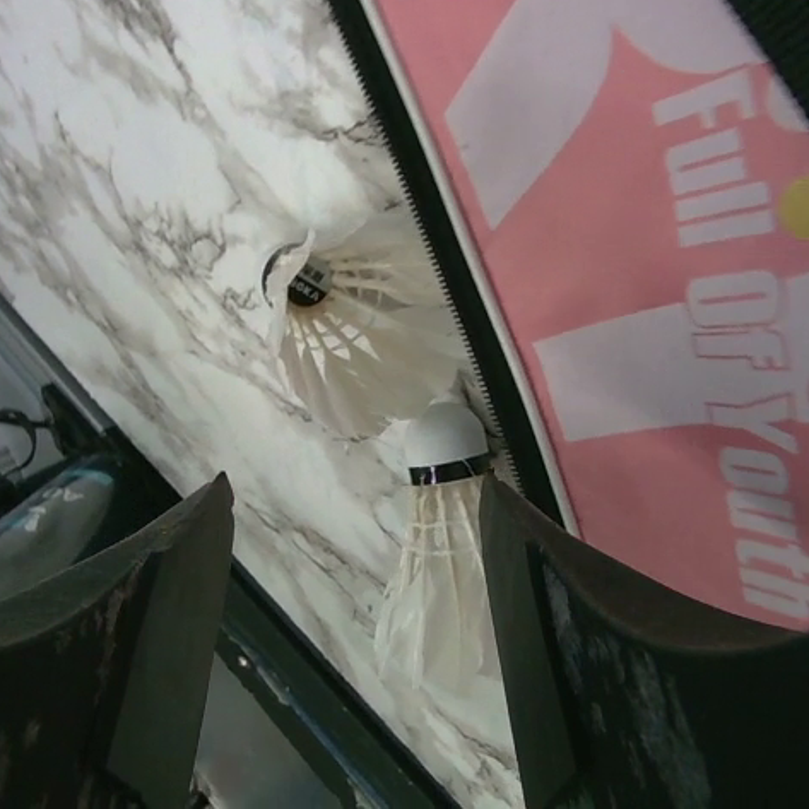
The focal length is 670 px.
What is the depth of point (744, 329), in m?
0.131
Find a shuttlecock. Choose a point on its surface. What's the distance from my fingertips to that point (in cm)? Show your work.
Where the fingertips would meet: pixel (355, 491), depth ≈ 14.9 cm
Shuttlecock: pixel (433, 633), depth ≈ 19.7 cm
Forward = object depth − fingertip depth = 19.7 − 14.9 = 4.8 cm
Right of the fingertips ≈ 2.1 cm
Down from the fingertips ≈ 4.8 cm
Total distance = √(forward² + right² + down²) = √(4.8² + 2.1² + 4.8²) = 7.1 cm
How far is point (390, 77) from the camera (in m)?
0.167
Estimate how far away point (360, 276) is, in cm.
22.7
